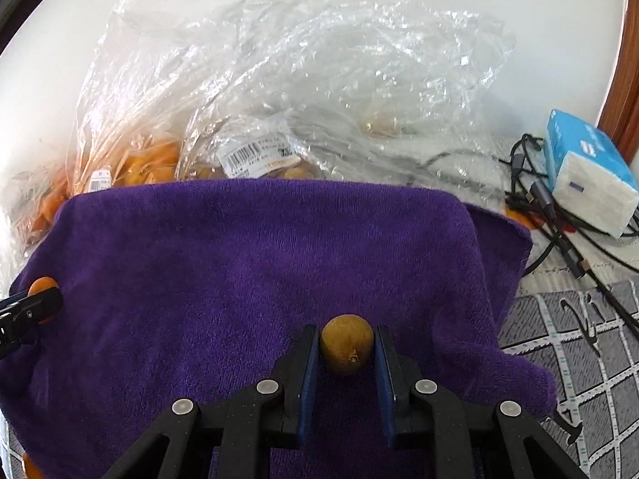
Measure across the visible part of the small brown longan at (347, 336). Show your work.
Physical size ≈ 2.5 cm
Edge pixels: (347, 314), (347, 374)
Apparent size = 374 − 314 = 60 px
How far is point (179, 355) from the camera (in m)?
0.123
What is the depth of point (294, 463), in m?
0.093
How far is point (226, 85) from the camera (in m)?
0.190
